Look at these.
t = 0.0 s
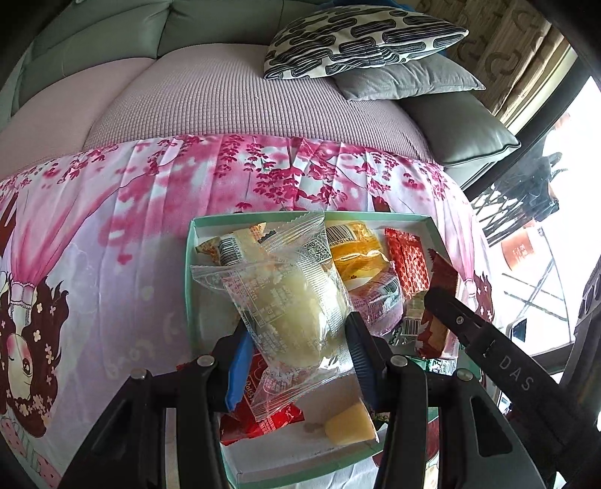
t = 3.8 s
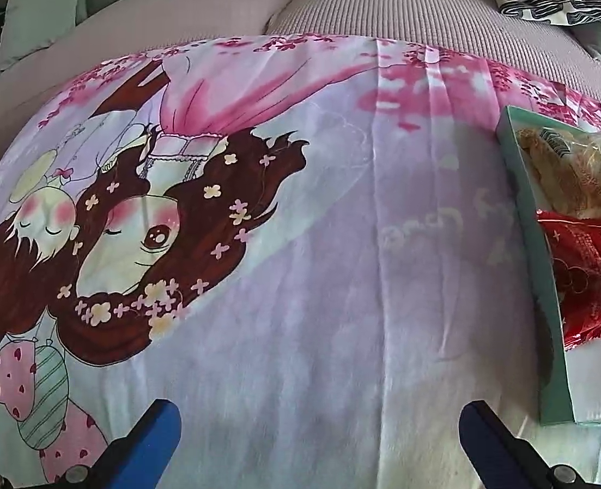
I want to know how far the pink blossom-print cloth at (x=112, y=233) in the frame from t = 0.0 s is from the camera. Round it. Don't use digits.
eighteen centimetres

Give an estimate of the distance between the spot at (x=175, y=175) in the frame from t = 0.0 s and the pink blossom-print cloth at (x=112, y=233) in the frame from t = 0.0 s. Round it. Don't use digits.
ten centimetres

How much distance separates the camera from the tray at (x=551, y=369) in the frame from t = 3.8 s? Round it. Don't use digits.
twelve centimetres

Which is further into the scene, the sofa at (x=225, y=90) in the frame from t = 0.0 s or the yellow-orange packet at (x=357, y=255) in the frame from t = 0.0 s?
the sofa

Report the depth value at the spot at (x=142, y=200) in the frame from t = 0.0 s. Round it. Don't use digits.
twenty centimetres

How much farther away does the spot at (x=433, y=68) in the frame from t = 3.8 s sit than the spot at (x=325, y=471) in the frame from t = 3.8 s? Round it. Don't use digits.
sixteen centimetres

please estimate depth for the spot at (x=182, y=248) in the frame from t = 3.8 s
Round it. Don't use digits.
twenty centimetres

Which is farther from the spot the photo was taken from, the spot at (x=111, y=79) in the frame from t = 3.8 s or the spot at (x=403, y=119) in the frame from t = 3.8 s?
the spot at (x=111, y=79) in the frame from t = 3.8 s

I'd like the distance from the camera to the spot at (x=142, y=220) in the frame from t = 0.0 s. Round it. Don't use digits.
nineteen centimetres

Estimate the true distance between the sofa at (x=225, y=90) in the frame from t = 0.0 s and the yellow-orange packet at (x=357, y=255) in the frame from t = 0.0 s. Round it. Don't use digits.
thirty-six centimetres

